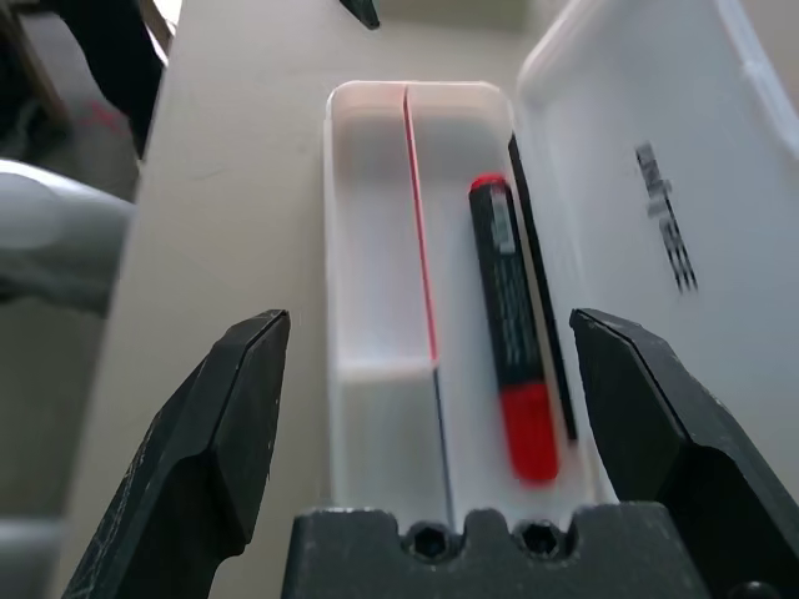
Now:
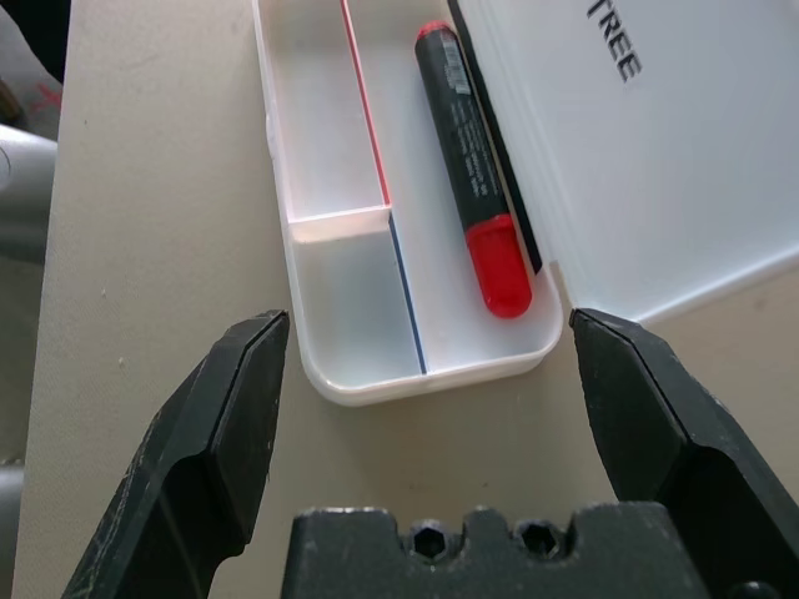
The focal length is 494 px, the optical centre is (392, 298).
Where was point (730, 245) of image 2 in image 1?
hidden
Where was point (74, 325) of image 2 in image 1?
[121, 439]
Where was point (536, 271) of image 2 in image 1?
[570, 444]
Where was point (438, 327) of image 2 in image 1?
[470, 489]
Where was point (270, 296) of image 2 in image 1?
[310, 431]
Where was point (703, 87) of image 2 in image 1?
[756, 337]
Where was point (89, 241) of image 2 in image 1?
[144, 353]
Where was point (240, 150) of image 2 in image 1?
[297, 275]
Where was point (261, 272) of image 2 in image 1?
[304, 405]
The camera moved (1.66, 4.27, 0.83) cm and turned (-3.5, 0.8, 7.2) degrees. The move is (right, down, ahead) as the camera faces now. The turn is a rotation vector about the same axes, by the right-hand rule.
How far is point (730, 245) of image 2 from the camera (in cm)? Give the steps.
Match in image 1: hidden, so can't triangulate
Depth by eye ≈ 11.5 cm
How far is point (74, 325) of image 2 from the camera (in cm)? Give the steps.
Match in image 1: (121, 439)
Lens distortion: small
Corrected for the turn = (121, 439) rotated by (3.5, -0.8, -7.2) degrees = (135, 441)
Disparity in y = 441 - 325 = 116 px
Pixels from centre = 441 - 298 = 143 px
Depth = (focal length · move down - pixels from centre · move ahead) / disparity = (494 · 4.27 - 143 · 0.83) / 116 = (2109.38 - 118.69) / 116 = 1990.69 / 116 = 17.2 cm
